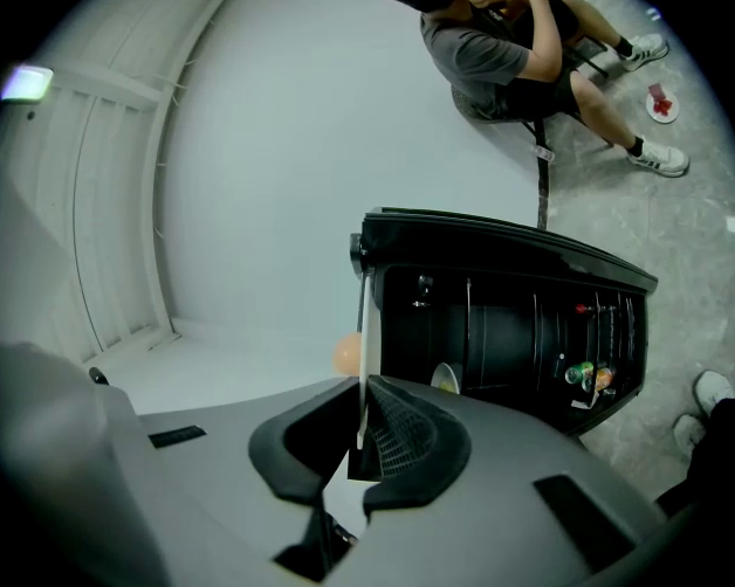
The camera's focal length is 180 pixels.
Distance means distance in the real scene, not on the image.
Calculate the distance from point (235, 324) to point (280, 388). around 0.557 m
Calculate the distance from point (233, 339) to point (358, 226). around 1.149 m
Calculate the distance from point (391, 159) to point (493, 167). around 0.524 m
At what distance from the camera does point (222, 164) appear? around 0.739 m
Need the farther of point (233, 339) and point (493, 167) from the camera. point (233, 339)
